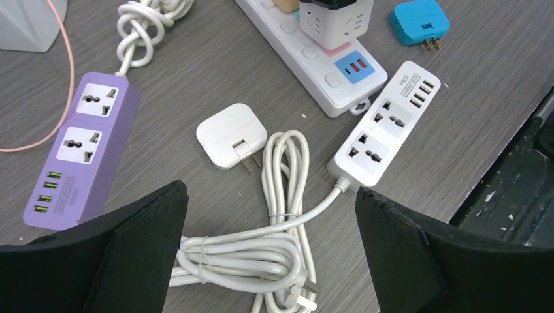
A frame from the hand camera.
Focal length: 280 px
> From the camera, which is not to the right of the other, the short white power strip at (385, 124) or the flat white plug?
the flat white plug
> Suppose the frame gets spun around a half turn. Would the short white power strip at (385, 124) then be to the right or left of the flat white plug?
left
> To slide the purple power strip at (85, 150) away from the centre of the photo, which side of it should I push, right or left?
right
